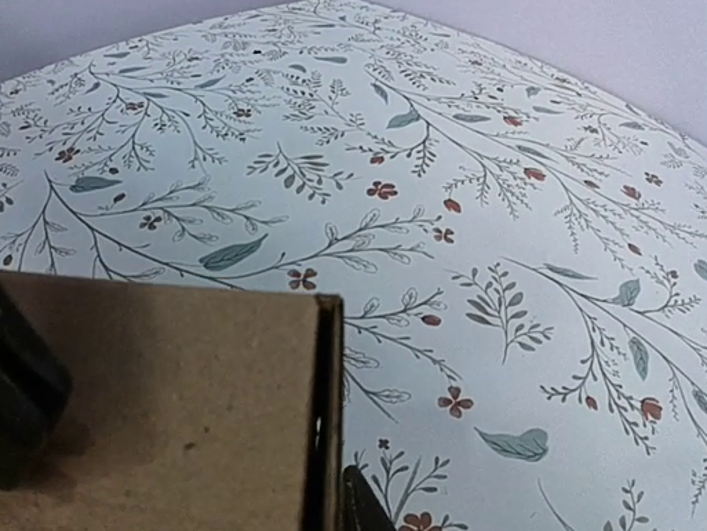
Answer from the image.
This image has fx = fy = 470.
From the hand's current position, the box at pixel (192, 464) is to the left.
